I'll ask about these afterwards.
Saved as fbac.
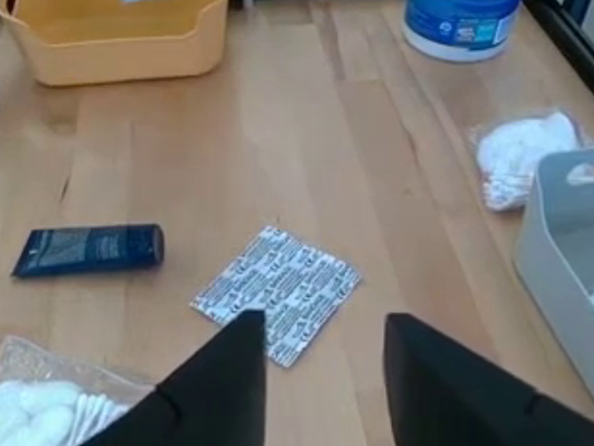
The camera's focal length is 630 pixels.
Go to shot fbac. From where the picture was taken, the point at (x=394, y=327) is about 10.1 cm away.
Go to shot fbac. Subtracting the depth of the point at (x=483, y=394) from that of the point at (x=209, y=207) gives 40.5 cm.
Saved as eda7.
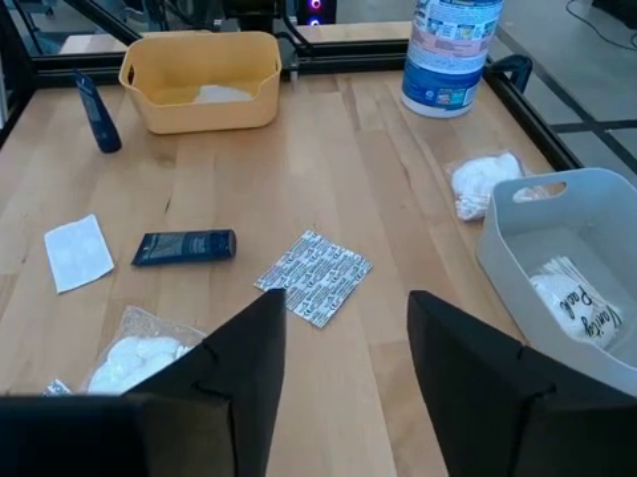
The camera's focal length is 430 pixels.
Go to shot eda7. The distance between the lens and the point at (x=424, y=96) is 60.3 cm.
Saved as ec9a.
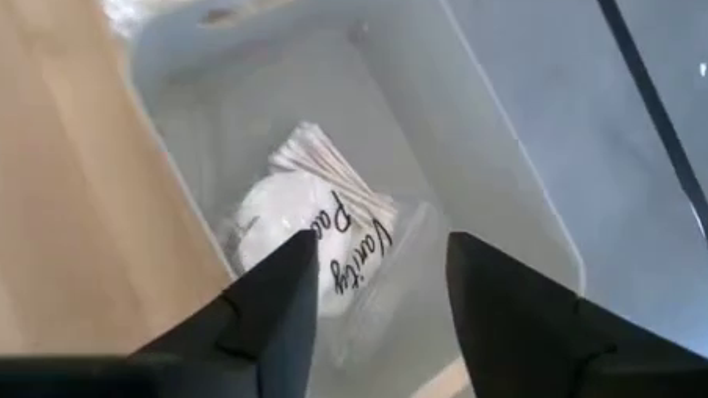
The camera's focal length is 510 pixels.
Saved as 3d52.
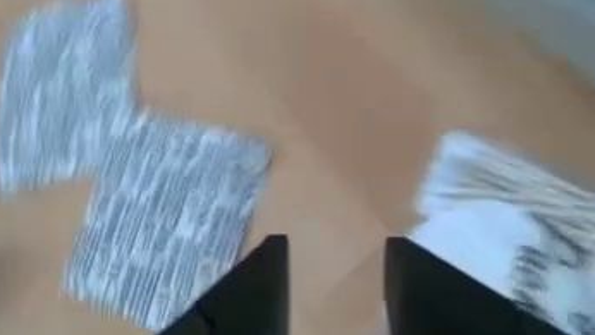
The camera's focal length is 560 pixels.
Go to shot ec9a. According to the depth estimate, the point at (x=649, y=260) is 152.2 cm from the camera.
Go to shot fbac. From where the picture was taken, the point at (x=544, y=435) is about 6.5 cm away.
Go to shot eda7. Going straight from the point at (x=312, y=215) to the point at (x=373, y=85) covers 30.5 cm.
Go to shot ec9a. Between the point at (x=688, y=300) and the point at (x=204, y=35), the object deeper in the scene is the point at (x=688, y=300).
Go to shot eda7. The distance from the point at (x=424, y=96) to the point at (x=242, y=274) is 36.9 cm.
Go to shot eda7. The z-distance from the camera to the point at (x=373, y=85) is 68.0 cm.
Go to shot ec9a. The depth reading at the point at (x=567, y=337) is 6.5 cm.
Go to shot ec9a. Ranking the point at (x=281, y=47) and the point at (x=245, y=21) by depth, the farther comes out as the point at (x=281, y=47).
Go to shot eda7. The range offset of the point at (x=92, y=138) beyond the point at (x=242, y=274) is 14.3 cm.
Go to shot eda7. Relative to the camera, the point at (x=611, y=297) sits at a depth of 41.5 cm.
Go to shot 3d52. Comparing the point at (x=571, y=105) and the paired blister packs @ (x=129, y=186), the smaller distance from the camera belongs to the point at (x=571, y=105).
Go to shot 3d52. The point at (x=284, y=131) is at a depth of 24.2 cm.
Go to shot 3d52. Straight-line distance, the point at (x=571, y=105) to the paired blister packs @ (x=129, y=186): 18.9 cm.
